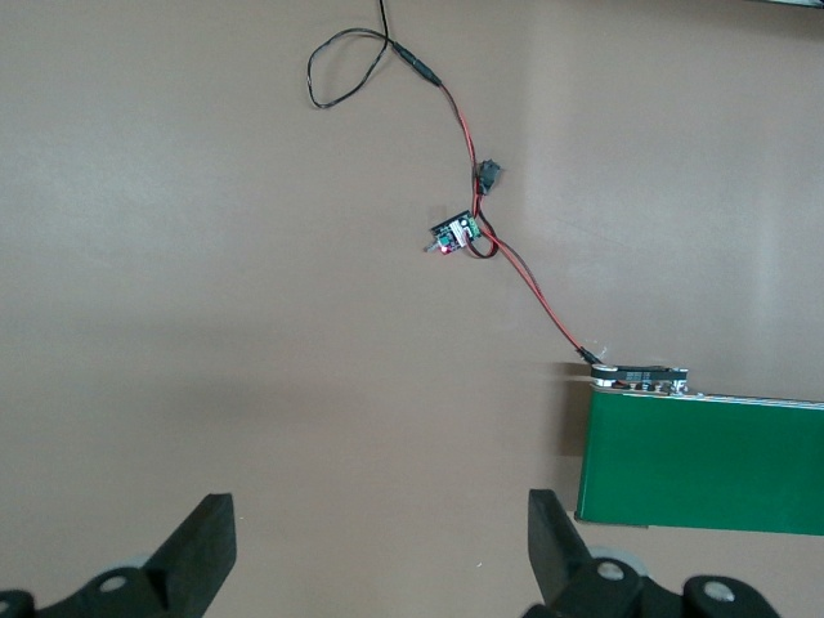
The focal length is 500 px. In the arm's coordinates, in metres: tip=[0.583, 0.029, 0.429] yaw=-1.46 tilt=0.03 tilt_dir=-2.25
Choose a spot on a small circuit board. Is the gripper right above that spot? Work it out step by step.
Small circuit board: at (458, 231)
Going straight down, the gripper lands at: (399, 326)
Error right in the picture ≈ 0.072 m
Error up in the picture ≈ 0.112 m
Picture right, in the arm's axes = (cos(yaw), sin(yaw)) = (cos(-1.46), sin(-1.46)) = (0.111, -0.994)
Picture up, in the arm's axes = (-sin(yaw), cos(yaw)) = (0.994, 0.111)
Move = error right × picture right + error up × picture up = 0.072 × (0.111, -0.994) + 0.112 × (0.994, 0.111) = (0.119, -0.059) m
New position = tip + move = (0.583, 0.029) + (0.119, -0.059) = (0.702, -0.030) m
Length of the move = √(0.119² + (-0.059)²) = 0.133 m
Lined up (within 0.02 m)? 0.133 ≥ 0.02, so no
